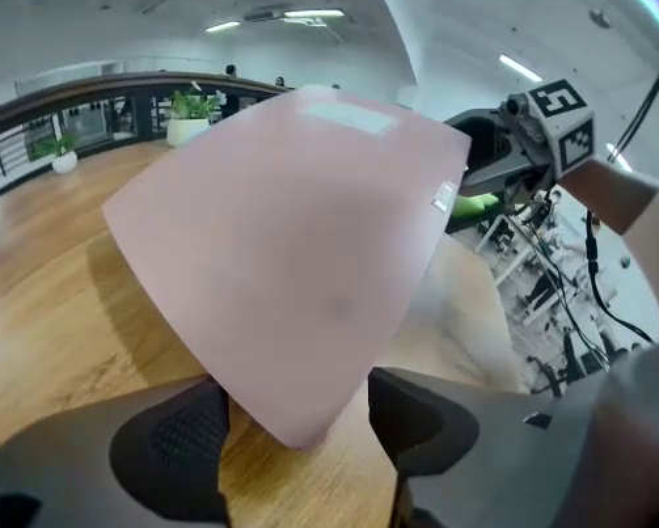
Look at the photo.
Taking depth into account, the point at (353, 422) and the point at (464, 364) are 152 mm apart.
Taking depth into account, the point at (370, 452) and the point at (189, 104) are 733 mm apart.
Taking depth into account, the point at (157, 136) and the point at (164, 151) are 305 mm apart.
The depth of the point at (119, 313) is 100 mm.
